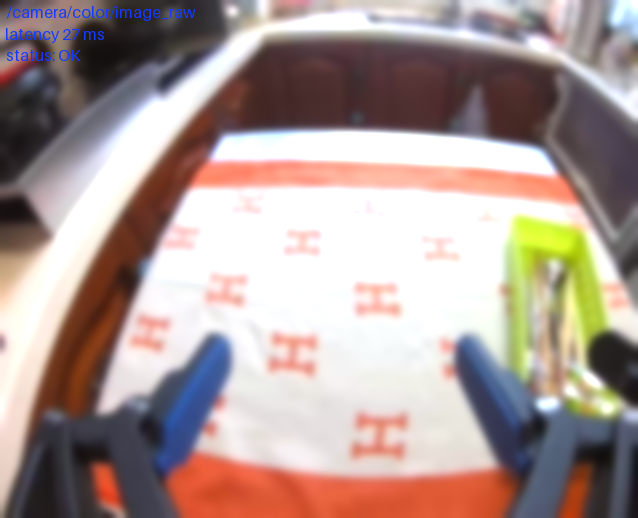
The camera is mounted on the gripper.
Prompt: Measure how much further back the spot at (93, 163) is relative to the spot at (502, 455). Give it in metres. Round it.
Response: Approximately 0.32 metres.

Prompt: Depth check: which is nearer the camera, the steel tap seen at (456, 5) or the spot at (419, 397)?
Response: That's the spot at (419, 397).

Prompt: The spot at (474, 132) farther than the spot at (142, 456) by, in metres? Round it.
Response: Around 0.98 metres, I think.

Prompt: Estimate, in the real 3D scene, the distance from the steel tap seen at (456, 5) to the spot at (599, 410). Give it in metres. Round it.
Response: Around 1.52 metres, point to point.

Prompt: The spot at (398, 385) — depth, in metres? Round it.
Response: Approximately 0.29 metres.

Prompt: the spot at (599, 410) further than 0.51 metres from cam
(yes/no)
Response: No.

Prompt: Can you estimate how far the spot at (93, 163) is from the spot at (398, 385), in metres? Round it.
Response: They're about 0.49 metres apart.

